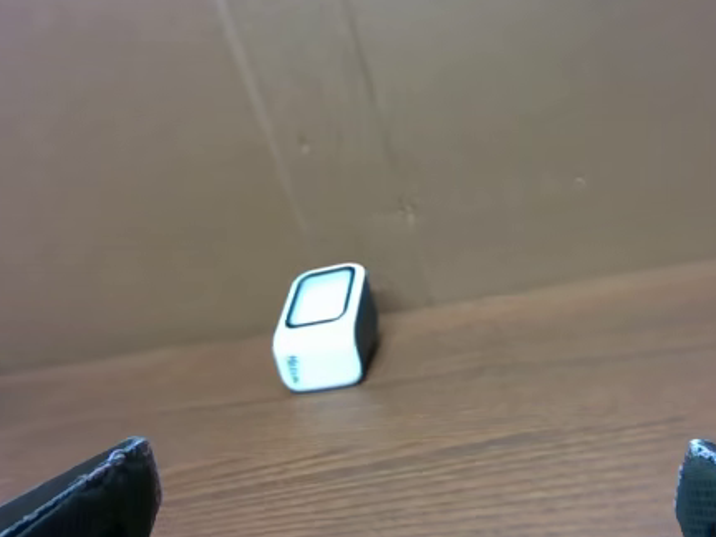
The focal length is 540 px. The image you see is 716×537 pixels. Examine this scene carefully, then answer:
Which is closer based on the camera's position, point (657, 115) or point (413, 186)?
point (657, 115)

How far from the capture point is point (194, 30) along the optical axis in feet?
2.083

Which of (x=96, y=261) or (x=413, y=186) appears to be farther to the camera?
(x=96, y=261)

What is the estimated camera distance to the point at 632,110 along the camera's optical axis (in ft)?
1.713

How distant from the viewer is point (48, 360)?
947 millimetres

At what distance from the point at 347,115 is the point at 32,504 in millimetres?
583

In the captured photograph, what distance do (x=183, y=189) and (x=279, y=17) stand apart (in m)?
0.257

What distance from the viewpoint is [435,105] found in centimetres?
58.3

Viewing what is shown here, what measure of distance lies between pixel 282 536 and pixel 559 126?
46.2cm

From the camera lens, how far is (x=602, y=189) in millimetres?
560

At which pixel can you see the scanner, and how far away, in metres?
(324, 327), 0.548 metres

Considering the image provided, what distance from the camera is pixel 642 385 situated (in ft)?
1.316

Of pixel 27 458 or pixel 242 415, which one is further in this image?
pixel 27 458

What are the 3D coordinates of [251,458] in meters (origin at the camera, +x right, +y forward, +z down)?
(-0.094, 0.489, 0.169)

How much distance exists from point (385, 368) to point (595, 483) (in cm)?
26.4

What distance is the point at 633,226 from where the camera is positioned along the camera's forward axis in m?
0.564

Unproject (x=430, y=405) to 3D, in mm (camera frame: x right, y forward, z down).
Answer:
(65, 473, 122)

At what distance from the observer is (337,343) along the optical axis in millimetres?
536
